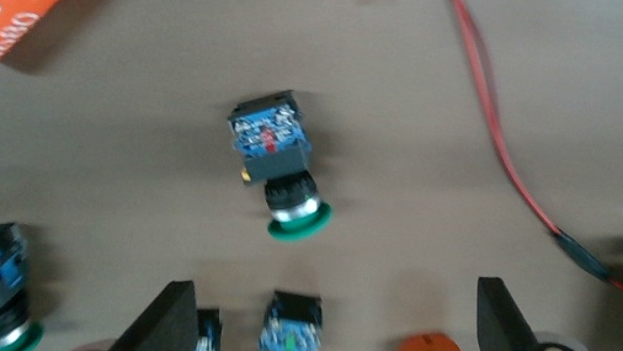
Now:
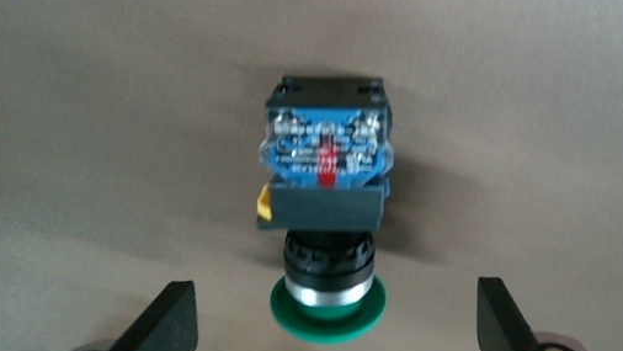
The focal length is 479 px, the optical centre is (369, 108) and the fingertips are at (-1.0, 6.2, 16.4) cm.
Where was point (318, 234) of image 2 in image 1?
[277, 179]
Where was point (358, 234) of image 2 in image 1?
[298, 173]
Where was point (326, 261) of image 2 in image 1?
[286, 193]
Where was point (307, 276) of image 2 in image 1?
[278, 205]
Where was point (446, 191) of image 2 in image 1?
[351, 142]
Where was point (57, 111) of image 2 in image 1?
[125, 158]
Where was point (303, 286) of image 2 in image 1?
[277, 210]
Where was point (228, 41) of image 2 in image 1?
[202, 94]
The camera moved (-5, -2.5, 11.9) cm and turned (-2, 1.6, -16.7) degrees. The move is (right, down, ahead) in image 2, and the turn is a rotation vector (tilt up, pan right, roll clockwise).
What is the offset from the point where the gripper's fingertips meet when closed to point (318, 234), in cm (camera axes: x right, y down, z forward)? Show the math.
In image 1: (277, 179)
Lens distortion: small
Corrected for the turn = (277, 179) rotated by (2, -1.6, 16.7) degrees = (249, 131)
Shift in y = 131 - 234 = -103 px
Pixels from centre = 131 - 108 = 23 px
Depth = (focal length * move down - pixels from centre * move ahead) / shift = (479 * (-2.5) - 23 * 11.9) / (-103) = (-1197.5 - 273.7) / (-103) = -1471.2 / (-103) = 14.3 cm
Right of the camera = (x - centre x) * depth / focal length = (318 - 369) * 14.3 / 479 = -1.5 cm
Down from the camera = (y - centre y) * depth / focal length = (234 - 108) * 14.3 / 479 = 3.8 cm
Offset = (right, down, depth) - fingertips = (-1.5, 3.8, 14.3) - (-1.0, 6.2, 16.4) = (-0.5, -2.4, -2.1) cm
Between the fingers? no
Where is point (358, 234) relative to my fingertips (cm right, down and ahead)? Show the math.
In image 1: (298, 173)
Lens distortion: small
Corrected for the turn = (298, 173) rotated by (2, -1.6, 16.7) degrees = (271, 131)
Shift in y = 131 - 234 = -103 px
Pixels from centre = 131 - 108 = 23 px
Depth = (focal length * move down - pixels from centre * move ahead) / shift = (479 * (-2.5) - 23 * 11.9) / (-103) = (-1197.5 - 273.7) / (-103) = -1471.2 / (-103) = 14.3 cm
Right of the camera = (x - centre x) * depth / focal length = (358 - 369) * 14.3 / 479 = -0.3 cm
Down from the camera = (y - centre y) * depth / focal length = (234 - 108) * 14.3 / 479 = 3.8 cm
Offset = (right, down, depth) - fingertips = (-0.3, 3.8, 14.3) - (-1.0, 6.2, 16.4) = (0.7, -2.4, -2.1) cm
Between the fingers? no
